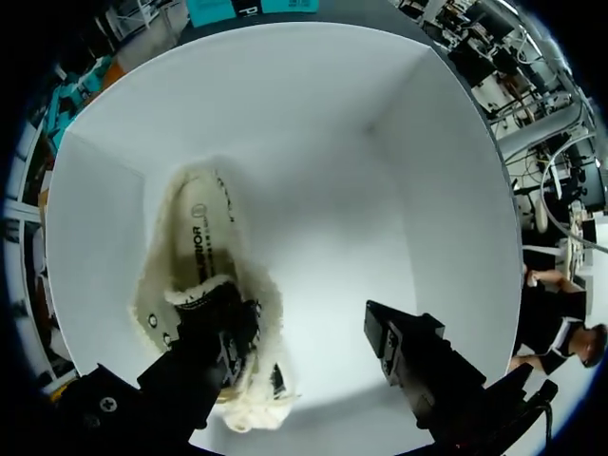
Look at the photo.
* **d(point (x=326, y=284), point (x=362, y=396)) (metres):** 0.172
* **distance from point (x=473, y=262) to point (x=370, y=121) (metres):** 0.190
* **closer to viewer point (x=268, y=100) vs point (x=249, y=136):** point (x=268, y=100)
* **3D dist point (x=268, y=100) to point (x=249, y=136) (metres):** 0.056
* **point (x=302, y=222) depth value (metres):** 0.200
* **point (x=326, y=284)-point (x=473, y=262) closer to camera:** point (x=473, y=262)
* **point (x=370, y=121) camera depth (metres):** 0.207
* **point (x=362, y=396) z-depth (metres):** 0.194
